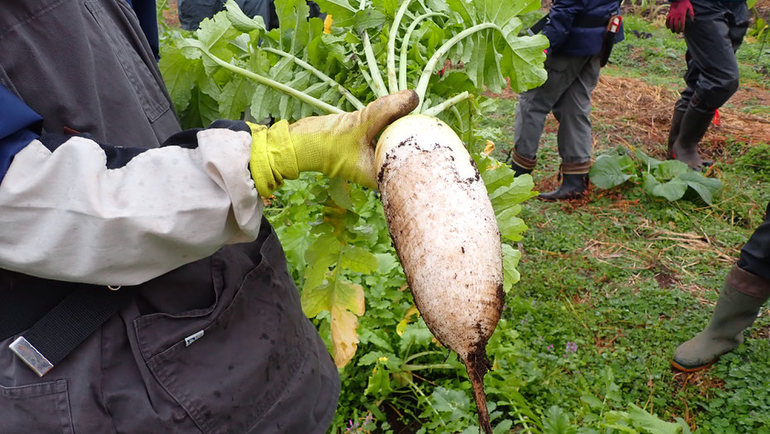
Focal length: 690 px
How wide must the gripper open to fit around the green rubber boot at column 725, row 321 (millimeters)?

119 millimeters

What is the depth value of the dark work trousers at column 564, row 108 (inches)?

126.8 inches

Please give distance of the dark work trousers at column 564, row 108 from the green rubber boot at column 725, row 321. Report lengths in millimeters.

1343 millimeters

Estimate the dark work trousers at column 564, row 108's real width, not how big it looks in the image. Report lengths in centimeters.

34.0 centimeters

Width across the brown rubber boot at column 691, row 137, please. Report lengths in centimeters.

11.8 centimeters

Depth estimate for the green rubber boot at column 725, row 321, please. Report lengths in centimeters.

220.5 centimeters

